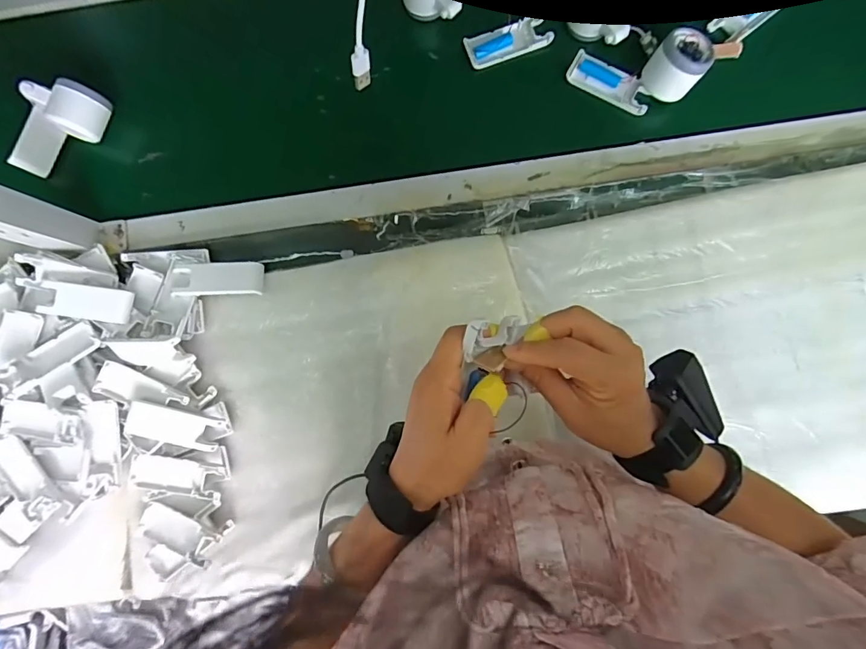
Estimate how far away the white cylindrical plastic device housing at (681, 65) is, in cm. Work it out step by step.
Opposite edges: (704, 34), (649, 95)
Actual span ≈ 9.5 cm
Apparent span = √((704 − 649)² + (95 − 34)²) = 82 px
Focal length ≈ 450 px
Distance = focal length × actual span ÷ apparent span = 450 × 9.5 ÷ 82 = 52.1 cm
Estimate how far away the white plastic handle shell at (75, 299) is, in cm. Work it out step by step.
Opposite edges: (23, 294), (132, 308)
Actual span ≈ 12.8 cm
Apparent span = √((132 − 23)² + (308 − 294)²) = 110 px
Distance = focal length × actual span ÷ apparent span = 450 × 12.8 ÷ 110 = 52.4 cm
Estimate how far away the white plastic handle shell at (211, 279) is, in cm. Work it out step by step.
Opposite edges: (170, 280), (264, 278)
Actual span ≈ 11.1 cm
Apparent span = √((264 − 170)² + (280 − 278)²) = 94 px
Distance = focal length × actual span ÷ apparent span = 450 × 11.1 ÷ 94 = 53.1 cm
